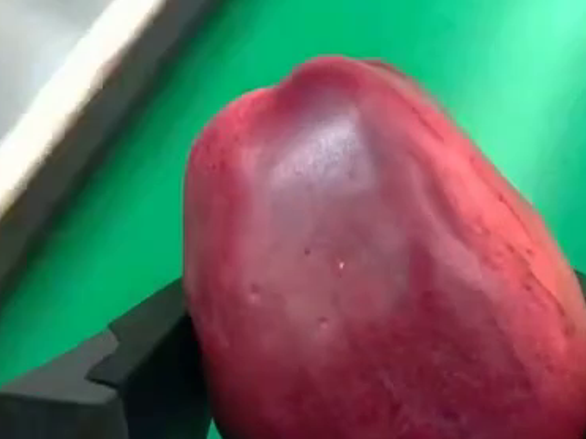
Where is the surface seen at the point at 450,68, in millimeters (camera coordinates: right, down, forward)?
(75, -71, 234)

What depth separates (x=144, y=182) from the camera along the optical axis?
23.2 centimetres

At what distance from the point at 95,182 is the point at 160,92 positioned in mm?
50

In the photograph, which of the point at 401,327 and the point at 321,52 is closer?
the point at 401,327

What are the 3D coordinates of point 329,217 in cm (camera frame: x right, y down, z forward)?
(0.5, 0.0, 6.7)

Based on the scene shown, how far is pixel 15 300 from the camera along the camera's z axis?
227 mm

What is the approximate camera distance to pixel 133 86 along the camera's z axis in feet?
0.762

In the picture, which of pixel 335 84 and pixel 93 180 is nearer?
pixel 335 84

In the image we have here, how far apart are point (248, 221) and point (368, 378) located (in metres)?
0.026

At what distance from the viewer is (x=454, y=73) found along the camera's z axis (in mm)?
234

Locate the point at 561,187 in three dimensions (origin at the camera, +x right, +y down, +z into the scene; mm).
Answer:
(123, -15, 223)

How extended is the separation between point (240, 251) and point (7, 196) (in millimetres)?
187

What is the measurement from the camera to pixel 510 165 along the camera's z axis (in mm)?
226

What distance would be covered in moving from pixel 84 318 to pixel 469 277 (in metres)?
0.199

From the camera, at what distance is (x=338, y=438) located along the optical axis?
0.064m

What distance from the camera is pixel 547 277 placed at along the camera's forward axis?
0.217 feet

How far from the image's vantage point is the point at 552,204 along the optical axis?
22.2cm

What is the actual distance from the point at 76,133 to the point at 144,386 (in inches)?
7.09

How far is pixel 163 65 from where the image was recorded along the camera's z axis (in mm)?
237

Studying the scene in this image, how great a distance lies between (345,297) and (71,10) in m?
0.239
